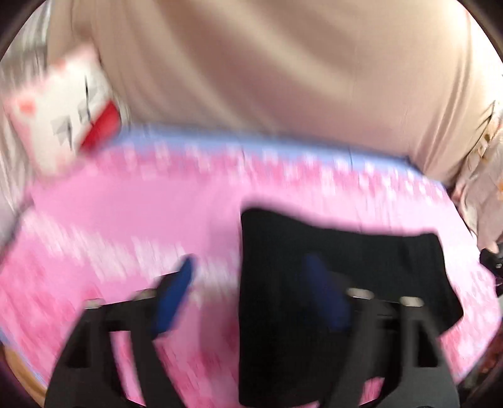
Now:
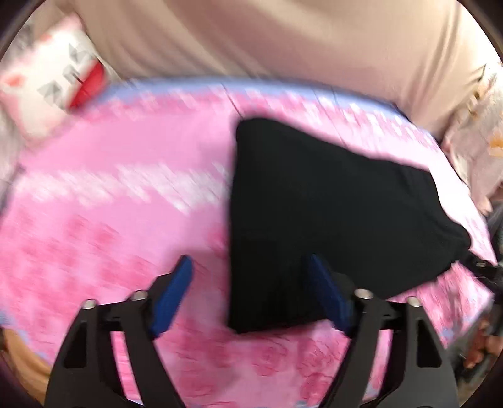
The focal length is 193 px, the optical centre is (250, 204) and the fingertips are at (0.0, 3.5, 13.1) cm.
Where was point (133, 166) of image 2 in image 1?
[148, 242]
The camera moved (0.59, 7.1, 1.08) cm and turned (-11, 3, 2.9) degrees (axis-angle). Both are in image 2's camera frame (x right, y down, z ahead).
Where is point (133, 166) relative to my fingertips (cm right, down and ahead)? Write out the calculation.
Match in image 1: (148, 242)
Lens distortion: too large to triangulate
Depth by eye: about 24.0 cm
Right of the camera: about -17.0 cm
Down from the camera: about -5.5 cm
Offset = (right, down, depth) - fingertips = (-17.0, -5.5, 24.0) - (0.0, 3.5, 13.1) = (-17.0, -9.0, 10.9) cm
Between the fingers? no
